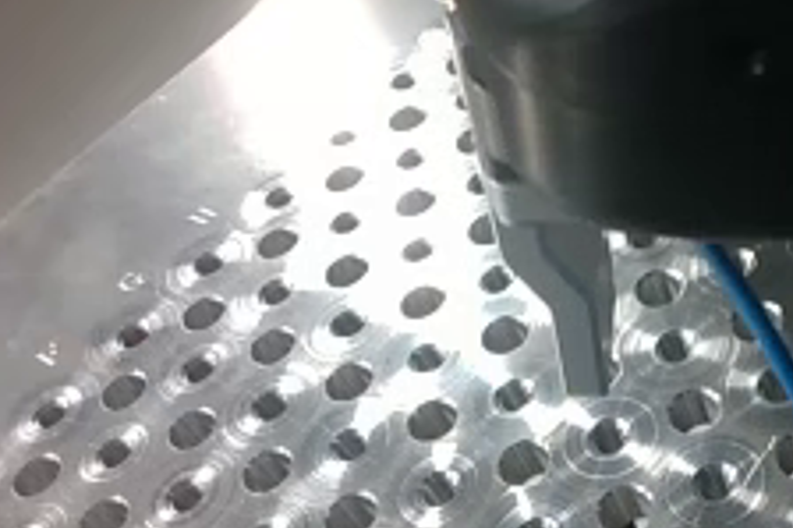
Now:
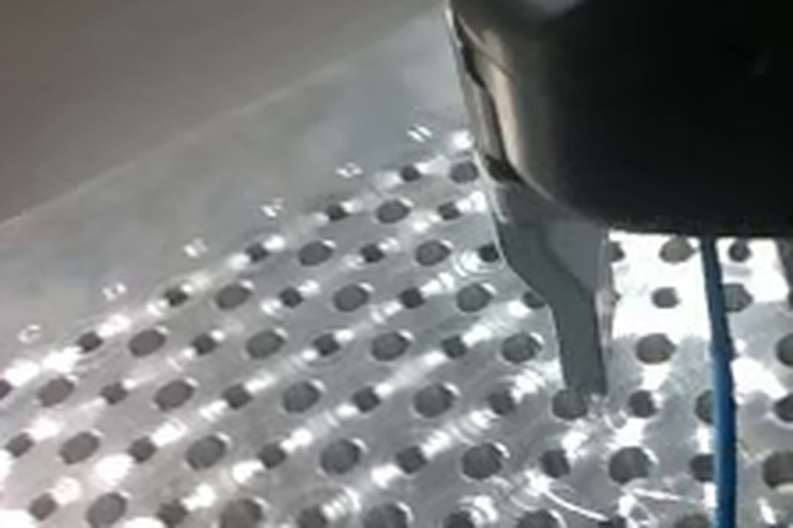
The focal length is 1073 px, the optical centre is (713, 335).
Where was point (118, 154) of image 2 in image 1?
out of view
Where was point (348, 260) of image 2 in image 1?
[170, 387]
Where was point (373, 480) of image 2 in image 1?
out of view
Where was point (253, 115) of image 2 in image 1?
out of view
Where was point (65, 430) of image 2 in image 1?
out of view
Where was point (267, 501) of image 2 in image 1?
out of view
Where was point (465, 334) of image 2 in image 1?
[357, 427]
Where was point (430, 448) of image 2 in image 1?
out of view
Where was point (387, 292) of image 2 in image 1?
[237, 409]
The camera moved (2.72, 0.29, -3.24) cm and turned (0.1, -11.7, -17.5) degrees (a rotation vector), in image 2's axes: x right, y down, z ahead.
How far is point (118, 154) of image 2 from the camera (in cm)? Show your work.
Same point in image 1: out of view, so can't triangulate
Estimated depth ≈ 160.2 cm
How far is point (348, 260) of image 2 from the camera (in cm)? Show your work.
Same point in image 1: (170, 387)
Lens distortion: small
With the camera's turn undone = (170, 387) rotated by (-0.1, 11.7, 17.5) degrees = (428, 263)
Parallax in x = 428 − 348 = 80 px
Pixels from centre = 428 − 713 = -285 px
Depth = (focal length × move right − pixels from centre × move ahead) ÷ parallax = (1073 × 2.72 − (-285) × (-3.24)) ÷ 80 = (2918.56 − 923.4) ÷ 80 = 1995.16 ÷ 80 = 24.9 cm
